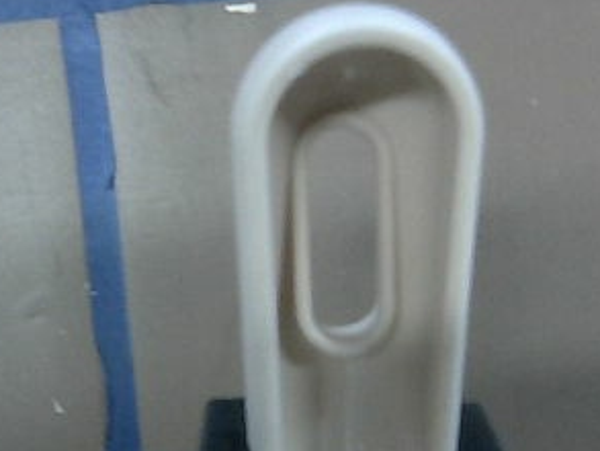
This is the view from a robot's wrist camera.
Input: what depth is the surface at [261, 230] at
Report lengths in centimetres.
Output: Estimated at 13.1 centimetres.
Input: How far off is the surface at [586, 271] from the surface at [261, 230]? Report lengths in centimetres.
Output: It comes to 14.8 centimetres.
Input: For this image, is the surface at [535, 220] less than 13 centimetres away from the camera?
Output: no
